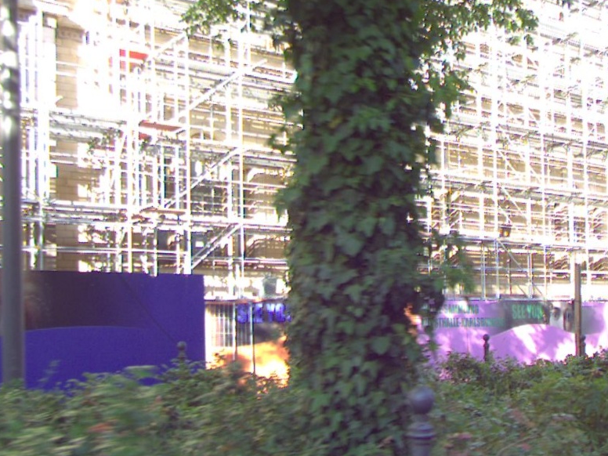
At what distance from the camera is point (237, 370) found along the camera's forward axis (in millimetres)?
3827

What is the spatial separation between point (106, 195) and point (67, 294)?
537 inches

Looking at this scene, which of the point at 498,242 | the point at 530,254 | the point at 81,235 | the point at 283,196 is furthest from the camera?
the point at 530,254

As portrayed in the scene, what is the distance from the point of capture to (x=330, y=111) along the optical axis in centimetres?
392

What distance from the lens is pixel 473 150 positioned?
98.8ft

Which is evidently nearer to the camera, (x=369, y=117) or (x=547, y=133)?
(x=369, y=117)

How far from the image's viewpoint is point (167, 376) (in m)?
7.64

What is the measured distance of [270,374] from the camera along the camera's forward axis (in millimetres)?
3797

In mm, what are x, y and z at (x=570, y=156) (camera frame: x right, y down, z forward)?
(11418, -2949, 33227)

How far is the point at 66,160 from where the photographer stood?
21.5 meters

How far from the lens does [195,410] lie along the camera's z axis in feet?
23.9

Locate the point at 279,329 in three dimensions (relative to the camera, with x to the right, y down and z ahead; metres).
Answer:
(-0.12, 0.49, 3.83)

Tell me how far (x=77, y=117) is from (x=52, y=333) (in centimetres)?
1095

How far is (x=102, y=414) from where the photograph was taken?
6582mm

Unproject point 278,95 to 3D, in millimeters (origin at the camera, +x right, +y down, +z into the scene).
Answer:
(-130, -665, 4170)

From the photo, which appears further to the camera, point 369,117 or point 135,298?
point 135,298

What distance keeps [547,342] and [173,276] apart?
14.3 meters

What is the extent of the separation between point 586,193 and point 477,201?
15.7ft

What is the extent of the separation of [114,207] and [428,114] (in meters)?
15.4

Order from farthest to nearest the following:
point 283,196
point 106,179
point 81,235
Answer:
point 81,235
point 106,179
point 283,196

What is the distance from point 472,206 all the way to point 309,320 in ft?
87.9

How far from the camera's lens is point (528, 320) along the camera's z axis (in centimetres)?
2047

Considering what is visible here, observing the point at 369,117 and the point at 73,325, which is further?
the point at 73,325
